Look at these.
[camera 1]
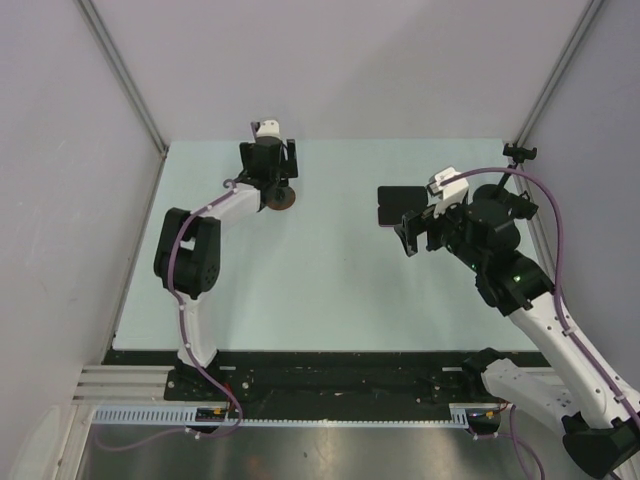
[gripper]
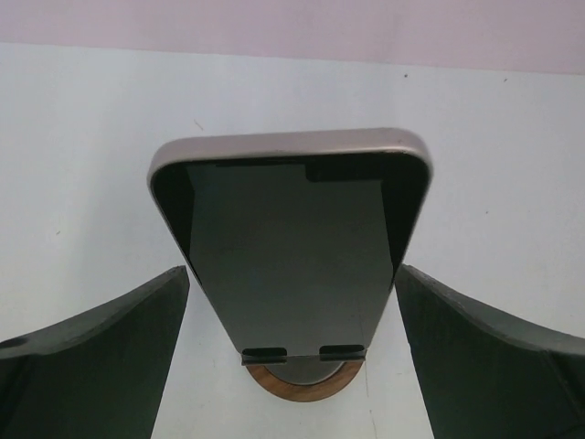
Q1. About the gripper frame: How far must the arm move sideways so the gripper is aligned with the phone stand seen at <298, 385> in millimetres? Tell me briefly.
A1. 4 millimeters to the right.

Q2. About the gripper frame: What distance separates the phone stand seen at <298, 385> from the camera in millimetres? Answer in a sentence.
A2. It's roughly 245 millimeters from the lens.

